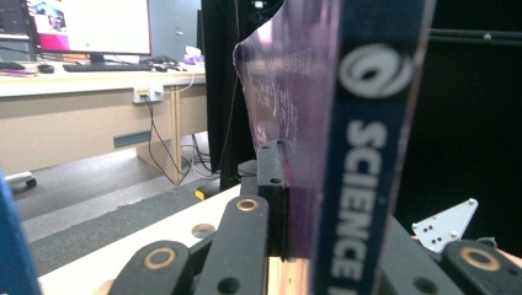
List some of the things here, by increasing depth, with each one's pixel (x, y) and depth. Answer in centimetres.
- black keyboard: [6, 65]; 126.5 cm
- black computer mouse: [46, 68]; 128.1 cm
- black keyboard: [72, 68]; 139.6 cm
- black curtain: [225, 23]; 146.0 cm
- white power outlet box: [143, 94]; 148.3 cm
- computer monitor: [96, 28]; 153.8 cm

